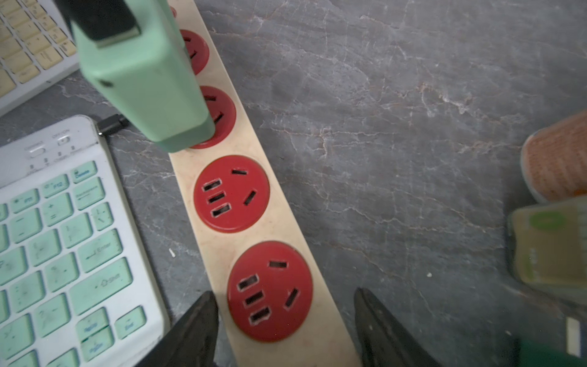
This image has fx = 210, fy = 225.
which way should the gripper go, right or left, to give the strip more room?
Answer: Right.
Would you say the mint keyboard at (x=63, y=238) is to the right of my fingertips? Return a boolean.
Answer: False
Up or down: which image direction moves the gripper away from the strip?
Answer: Down.
